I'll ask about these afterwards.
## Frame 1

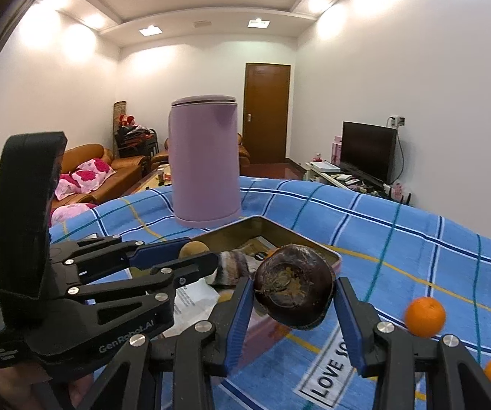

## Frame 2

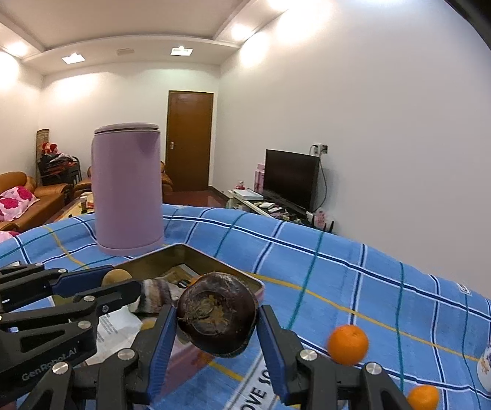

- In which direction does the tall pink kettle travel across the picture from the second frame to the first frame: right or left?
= right
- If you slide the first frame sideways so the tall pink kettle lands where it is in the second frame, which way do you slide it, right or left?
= left
